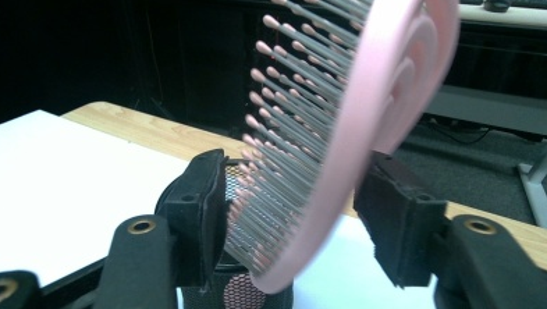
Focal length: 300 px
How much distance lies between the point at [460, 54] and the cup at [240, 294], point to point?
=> 154.5 cm.
